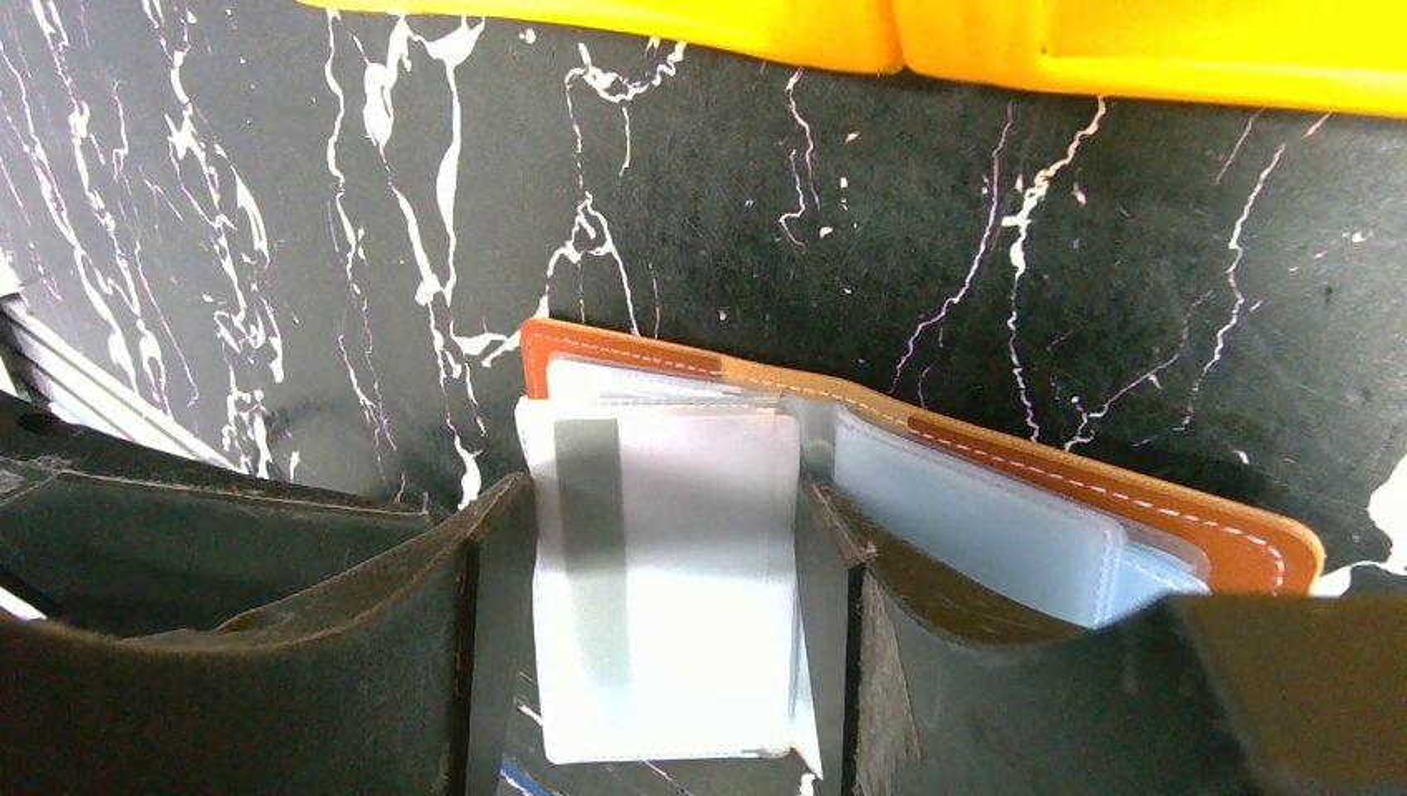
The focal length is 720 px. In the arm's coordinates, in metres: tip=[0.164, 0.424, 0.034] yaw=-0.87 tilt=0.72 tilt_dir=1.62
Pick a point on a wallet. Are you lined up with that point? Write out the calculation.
Wallet: pixel (676, 435)
Going straight down, the gripper lands at: (666, 490)
Offset right in the image ~ 0.002 m
Offset up in the image ~ 0.014 m
Image right, in the arm's axes = (cos(yaw), sin(yaw)) = (cos(-0.87), sin(-0.87)) = (0.645, -0.764)
Image up, in the arm's axes = (-sin(yaw), cos(yaw)) = (0.764, 0.645)
Move = offset right * image right + offset up * image up = 0.002 * (0.645, -0.764) + 0.014 * (0.764, 0.645) = (0.012, 0.008) m
Target = tip + move = (0.164, 0.424) + (0.012, 0.008) = (0.176, 0.432) m
Distance to move = sqrt(0.012**2 + 0.008**2) = 0.014 m
Lined up (within 0.02 m)? 0.014 < 0.02, so yes
